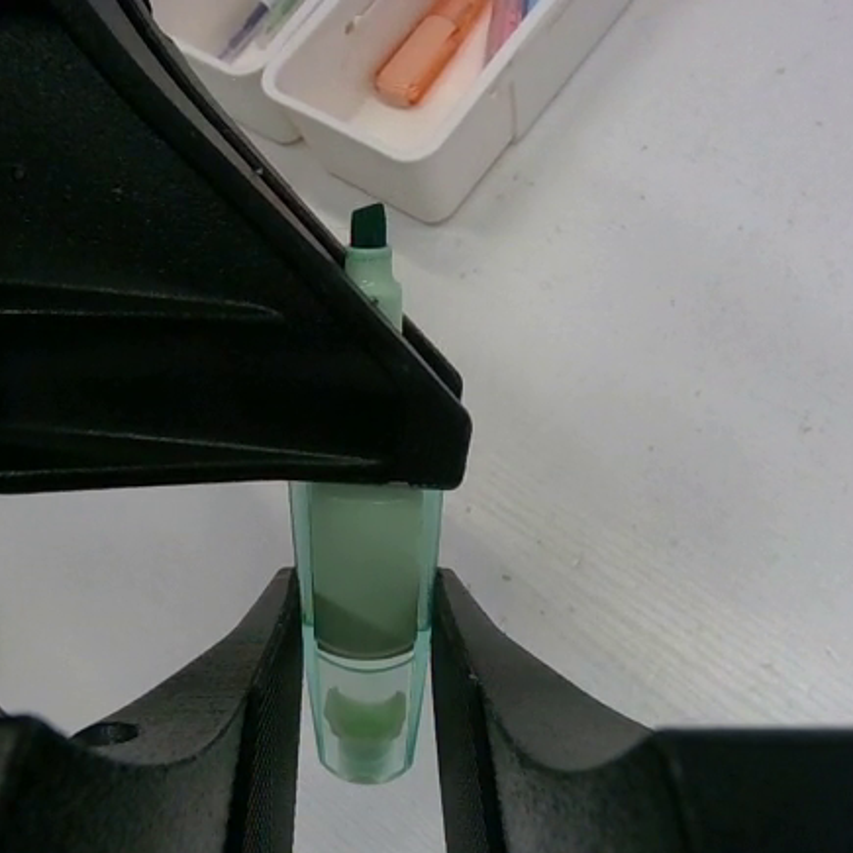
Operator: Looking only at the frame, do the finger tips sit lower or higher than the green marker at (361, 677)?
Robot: higher
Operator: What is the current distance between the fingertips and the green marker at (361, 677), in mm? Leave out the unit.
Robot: 19
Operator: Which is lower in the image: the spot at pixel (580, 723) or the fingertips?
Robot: the spot at pixel (580, 723)
